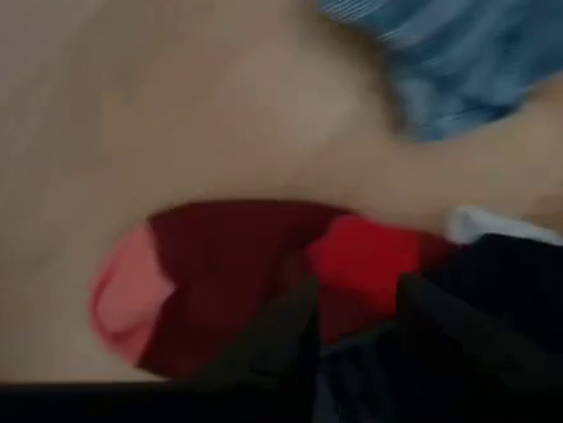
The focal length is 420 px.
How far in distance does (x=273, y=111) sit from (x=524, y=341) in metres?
0.114

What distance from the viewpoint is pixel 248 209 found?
0.507ft

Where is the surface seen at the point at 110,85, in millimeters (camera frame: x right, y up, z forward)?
(-57, 42, 147)

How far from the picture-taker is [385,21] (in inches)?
5.08

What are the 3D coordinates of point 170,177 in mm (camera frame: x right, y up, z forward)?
(-40, 12, 156)

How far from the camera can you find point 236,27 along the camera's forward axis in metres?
0.147

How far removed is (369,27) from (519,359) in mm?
108

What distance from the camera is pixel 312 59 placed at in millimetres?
151

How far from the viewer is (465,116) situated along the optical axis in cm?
14.8

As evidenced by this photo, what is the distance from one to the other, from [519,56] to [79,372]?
20.3cm

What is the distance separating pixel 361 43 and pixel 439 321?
113 mm

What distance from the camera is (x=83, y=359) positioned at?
0.167m

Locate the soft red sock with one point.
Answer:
(293,272)

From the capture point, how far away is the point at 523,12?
0.450 feet

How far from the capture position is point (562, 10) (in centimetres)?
14.6
